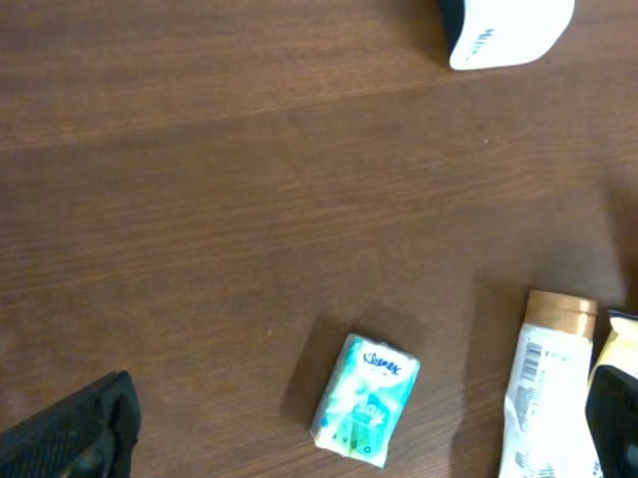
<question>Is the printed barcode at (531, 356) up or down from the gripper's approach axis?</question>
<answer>down</answer>
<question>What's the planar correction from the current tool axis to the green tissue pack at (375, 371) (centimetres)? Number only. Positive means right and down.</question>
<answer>+0.7, +14.8</answer>
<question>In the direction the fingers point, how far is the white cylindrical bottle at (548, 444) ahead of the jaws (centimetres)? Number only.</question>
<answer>15.3</answer>
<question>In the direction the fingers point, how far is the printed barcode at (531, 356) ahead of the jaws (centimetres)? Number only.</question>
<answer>19.1</answer>
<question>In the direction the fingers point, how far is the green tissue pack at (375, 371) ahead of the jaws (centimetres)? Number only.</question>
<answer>16.6</answer>
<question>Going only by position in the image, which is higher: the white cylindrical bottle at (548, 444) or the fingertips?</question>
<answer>the fingertips</answer>
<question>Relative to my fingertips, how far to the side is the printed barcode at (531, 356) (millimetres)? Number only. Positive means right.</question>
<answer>+122</answer>
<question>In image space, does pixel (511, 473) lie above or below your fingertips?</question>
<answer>below</answer>
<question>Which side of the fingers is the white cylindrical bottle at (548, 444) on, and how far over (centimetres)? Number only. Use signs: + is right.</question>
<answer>+13.0</answer>
